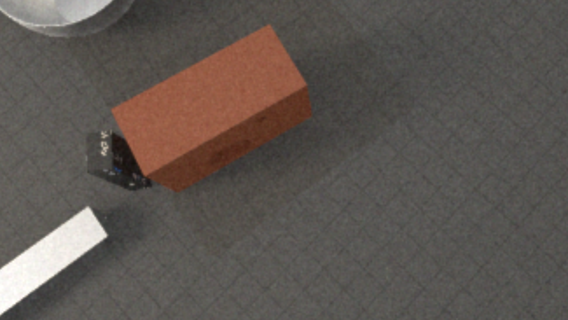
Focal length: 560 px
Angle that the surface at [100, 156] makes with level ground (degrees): 0
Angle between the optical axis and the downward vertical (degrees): 13
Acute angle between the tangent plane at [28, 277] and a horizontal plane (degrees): 1
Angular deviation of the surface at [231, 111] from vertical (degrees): 90
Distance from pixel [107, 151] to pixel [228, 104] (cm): 9.1
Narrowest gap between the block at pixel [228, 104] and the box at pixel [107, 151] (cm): 0.6
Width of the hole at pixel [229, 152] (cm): 3.9
